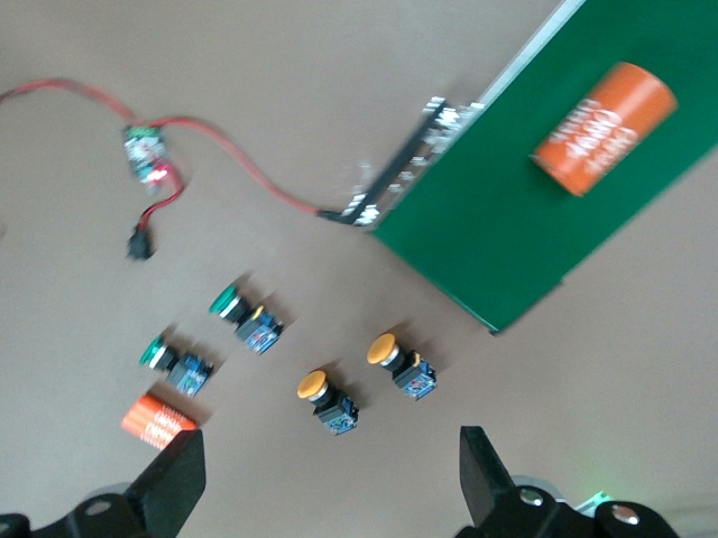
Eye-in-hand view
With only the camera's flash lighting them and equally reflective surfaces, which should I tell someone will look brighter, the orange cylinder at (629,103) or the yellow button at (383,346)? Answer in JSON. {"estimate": "the orange cylinder"}
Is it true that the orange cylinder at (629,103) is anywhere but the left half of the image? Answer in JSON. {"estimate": "yes"}
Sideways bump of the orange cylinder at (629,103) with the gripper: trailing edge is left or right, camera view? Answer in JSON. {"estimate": "left"}
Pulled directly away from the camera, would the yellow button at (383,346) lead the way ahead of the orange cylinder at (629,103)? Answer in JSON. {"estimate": "yes"}
